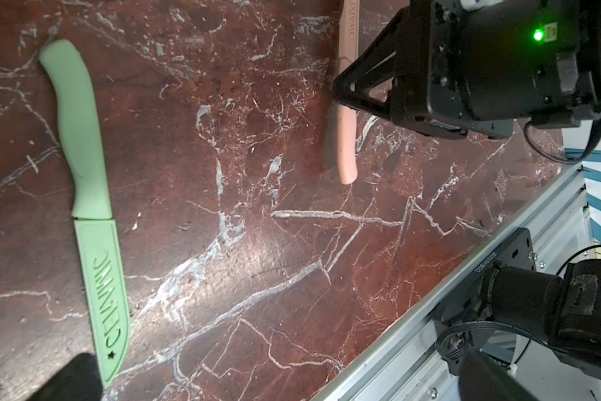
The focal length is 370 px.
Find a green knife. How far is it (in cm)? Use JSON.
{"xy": [62, 60], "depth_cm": 18.3}
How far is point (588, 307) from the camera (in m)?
0.317
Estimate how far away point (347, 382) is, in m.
0.302
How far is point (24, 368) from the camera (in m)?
0.182
